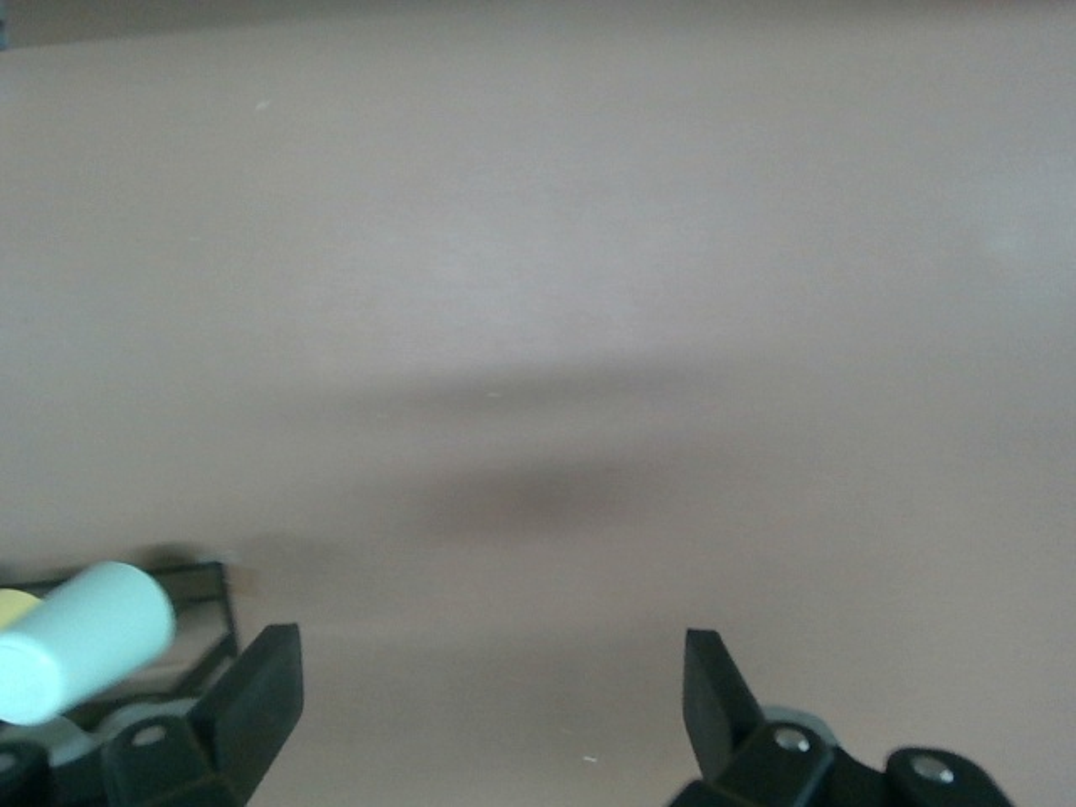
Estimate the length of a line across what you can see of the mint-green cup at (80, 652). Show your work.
Actual size ≈ 6.8 cm
Edges: (48, 595), (102, 690)
Size in the image = √((102 − 48)² + (690 − 595)²) = 109 px
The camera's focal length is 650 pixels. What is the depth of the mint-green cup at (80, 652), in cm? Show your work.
Depth = focal length × actual size ÷ size in the image = 650 × 6.8 ÷ 109 = 40.6 cm
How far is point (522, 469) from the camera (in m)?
0.523
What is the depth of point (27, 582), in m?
0.524
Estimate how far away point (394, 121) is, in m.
0.481
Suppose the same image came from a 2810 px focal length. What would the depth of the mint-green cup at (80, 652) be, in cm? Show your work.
Depth = focal length × actual size ÷ size in the image = 2810 × 6.8 ÷ 109 = 175.3 cm
